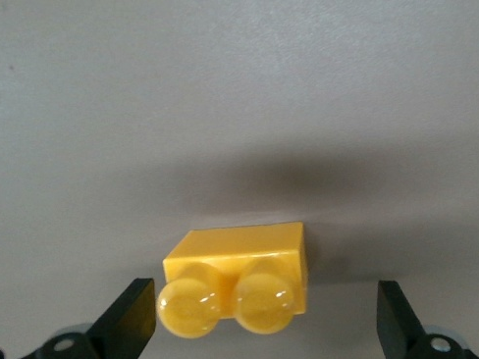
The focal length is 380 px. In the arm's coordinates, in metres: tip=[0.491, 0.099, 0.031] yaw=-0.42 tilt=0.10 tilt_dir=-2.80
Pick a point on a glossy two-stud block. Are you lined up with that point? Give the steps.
Glossy two-stud block: pixel (245, 273)
Spot straight below the gripper: (267, 289)
Error right in the image: about -0.008 m
Error up in the image: about 0.010 m
Image right, in the arm's axes = (cos(yaw), sin(yaw)) = (cos(-0.42), sin(-0.42)) = (0.913, -0.408)
Image up, in the arm's axes = (-sin(yaw), cos(yaw)) = (0.408, 0.913)
Move = error right * image right + error up * image up = -0.008 * (0.913, -0.408) + 0.010 * (0.408, 0.913) = (-0.003, 0.012) m
Goal = tip + move = (0.491, 0.099) + (-0.003, 0.012) = (0.488, 0.111) m
Length of the move = sqrt((-0.003)^2 + 0.012^2) = 0.012 m
Lined up (within 0.02 m)? 0.012 < 0.02, so yes
